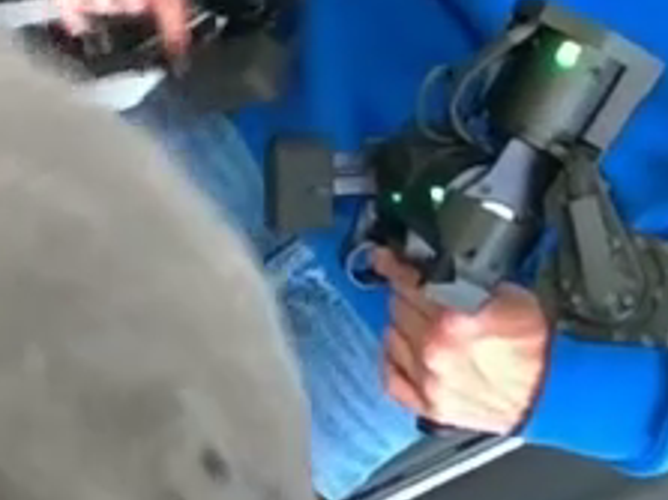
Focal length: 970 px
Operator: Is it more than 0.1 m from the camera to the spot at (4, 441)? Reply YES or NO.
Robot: NO
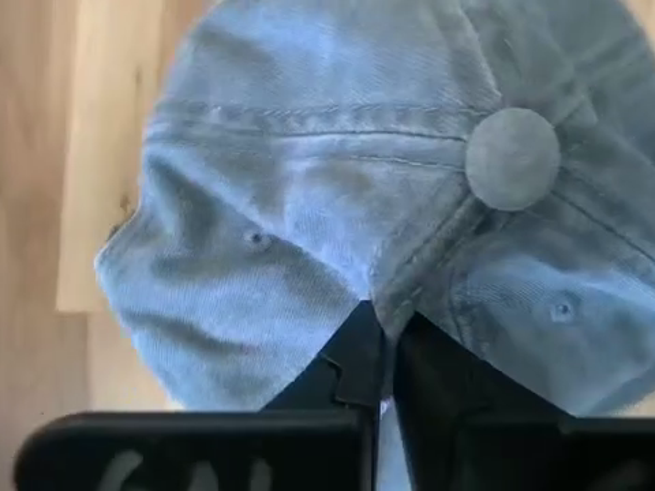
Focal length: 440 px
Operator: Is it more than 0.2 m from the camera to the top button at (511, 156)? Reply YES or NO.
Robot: NO
